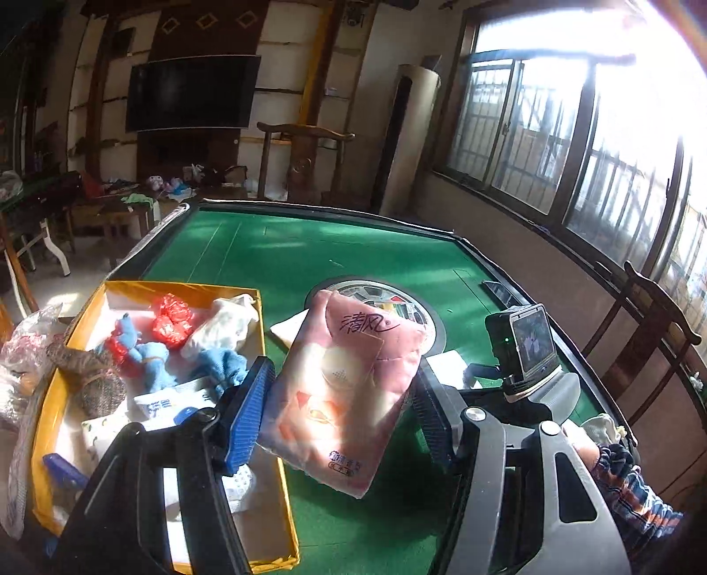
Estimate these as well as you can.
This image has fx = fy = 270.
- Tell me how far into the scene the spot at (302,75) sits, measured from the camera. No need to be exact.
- 6 feet
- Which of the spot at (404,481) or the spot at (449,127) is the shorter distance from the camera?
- the spot at (404,481)
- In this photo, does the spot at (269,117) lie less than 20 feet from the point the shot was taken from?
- yes
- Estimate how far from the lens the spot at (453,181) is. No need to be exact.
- 6 feet
